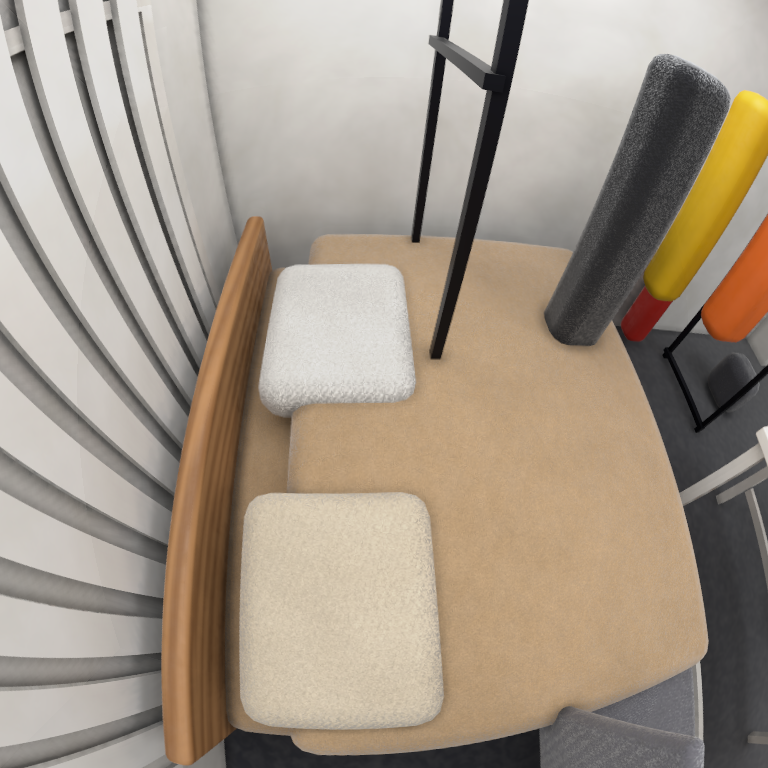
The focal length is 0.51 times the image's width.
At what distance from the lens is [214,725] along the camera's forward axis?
0.53 metres

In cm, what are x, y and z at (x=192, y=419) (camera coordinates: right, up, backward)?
(-41.1, -7.6, -76.8)

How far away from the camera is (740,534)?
1.26m

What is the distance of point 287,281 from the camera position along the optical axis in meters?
1.03

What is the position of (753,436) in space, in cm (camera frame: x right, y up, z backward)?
(220.6, -31.3, -157.4)

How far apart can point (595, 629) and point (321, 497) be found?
2.076ft

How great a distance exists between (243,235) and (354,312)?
49.9 centimetres

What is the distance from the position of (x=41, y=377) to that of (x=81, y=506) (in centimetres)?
22.8

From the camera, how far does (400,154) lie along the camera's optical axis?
1.15m

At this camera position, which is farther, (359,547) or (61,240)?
(359,547)

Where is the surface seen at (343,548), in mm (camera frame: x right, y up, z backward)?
(-73, -296, -658)

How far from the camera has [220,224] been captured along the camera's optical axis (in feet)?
3.93

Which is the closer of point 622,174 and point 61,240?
point 61,240

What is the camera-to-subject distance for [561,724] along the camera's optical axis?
0.49 m

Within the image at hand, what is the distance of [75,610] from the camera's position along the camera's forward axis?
390 mm

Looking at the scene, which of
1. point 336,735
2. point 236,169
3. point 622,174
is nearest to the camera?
point 336,735

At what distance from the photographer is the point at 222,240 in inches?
48.64

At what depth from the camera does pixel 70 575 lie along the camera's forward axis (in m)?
0.40

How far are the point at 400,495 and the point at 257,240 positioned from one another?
0.90 metres

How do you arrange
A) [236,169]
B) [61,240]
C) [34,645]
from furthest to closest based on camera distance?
[236,169], [61,240], [34,645]

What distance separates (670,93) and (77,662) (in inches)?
55.54

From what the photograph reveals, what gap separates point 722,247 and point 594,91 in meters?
1.20

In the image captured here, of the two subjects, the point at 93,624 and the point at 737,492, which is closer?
the point at 93,624
